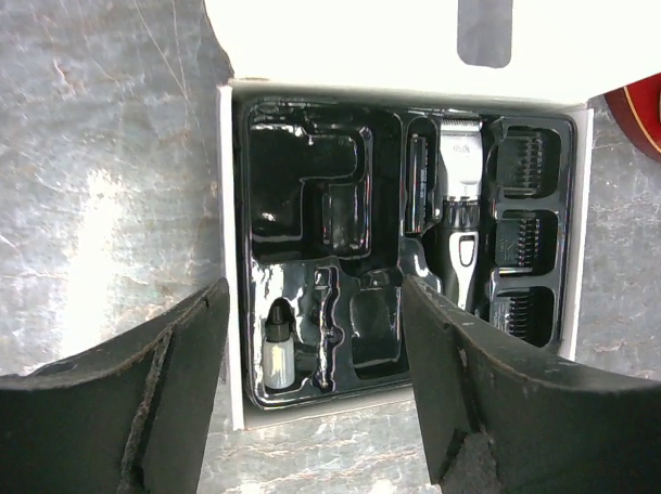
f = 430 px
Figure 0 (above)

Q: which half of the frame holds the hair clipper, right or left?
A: right
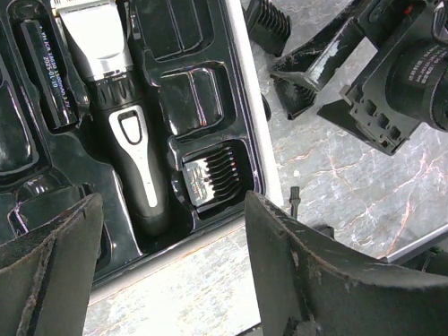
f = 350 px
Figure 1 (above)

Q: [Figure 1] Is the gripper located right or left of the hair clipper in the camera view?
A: right
